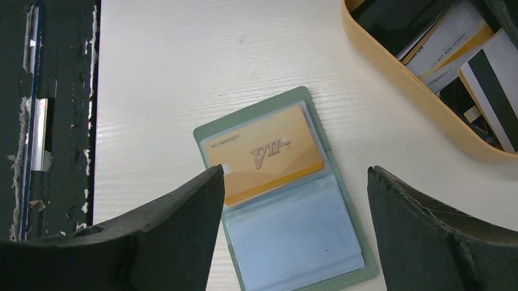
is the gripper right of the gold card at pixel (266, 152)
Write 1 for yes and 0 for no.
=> 1
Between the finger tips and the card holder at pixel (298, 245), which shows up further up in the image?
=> the finger tips
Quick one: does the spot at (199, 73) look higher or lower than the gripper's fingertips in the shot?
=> higher
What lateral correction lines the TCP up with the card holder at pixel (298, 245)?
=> 0.002 metres to the right
